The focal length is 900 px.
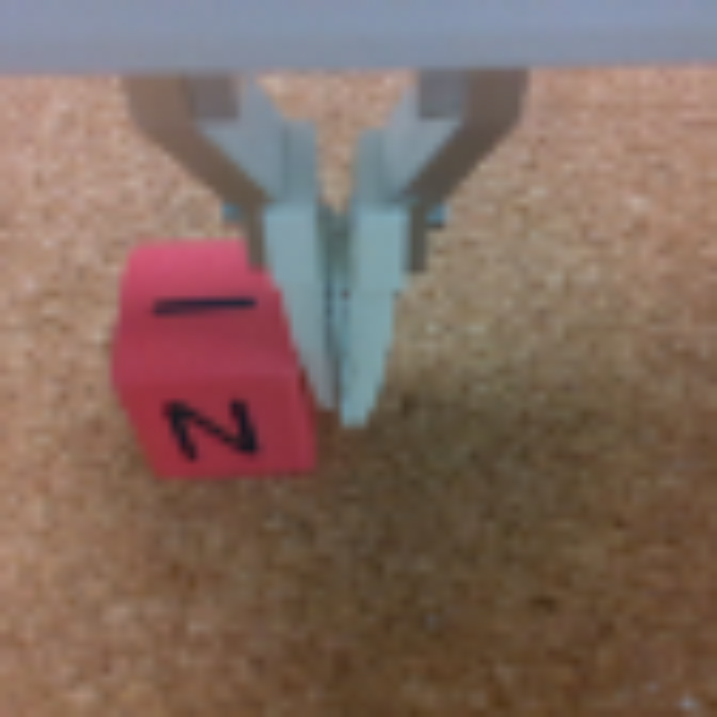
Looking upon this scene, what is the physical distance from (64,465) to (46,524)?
0.54 inches

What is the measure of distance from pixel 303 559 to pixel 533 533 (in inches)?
1.80

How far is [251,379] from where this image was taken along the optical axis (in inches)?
9.35

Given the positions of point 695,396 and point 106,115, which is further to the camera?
point 106,115

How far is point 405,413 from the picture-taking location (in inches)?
7.69

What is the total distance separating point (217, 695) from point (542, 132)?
16.6 centimetres

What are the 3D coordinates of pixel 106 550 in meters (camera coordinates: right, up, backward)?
(-0.052, -0.038, -0.179)

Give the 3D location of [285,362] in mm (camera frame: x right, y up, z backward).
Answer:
(-21, -1, -237)

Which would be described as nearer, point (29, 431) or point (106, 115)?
point (29, 431)

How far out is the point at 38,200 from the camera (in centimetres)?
24.0

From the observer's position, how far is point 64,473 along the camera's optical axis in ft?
0.623

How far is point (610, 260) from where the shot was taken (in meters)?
0.219

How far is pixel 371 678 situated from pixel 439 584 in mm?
22

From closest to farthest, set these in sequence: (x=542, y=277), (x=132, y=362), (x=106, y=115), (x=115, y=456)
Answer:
1. (x=115, y=456)
2. (x=542, y=277)
3. (x=132, y=362)
4. (x=106, y=115)

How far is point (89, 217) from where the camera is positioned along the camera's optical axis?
23.5 cm

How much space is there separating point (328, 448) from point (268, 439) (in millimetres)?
76

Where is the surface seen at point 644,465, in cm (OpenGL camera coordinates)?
(5.7, -2.2, -18.7)

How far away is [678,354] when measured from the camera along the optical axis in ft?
0.665

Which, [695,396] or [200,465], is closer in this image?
[695,396]

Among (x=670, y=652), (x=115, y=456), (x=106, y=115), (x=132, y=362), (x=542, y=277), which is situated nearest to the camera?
(x=670, y=652)

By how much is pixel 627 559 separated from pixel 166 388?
4.94 inches

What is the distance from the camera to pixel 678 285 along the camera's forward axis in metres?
0.214

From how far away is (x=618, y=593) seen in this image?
171mm
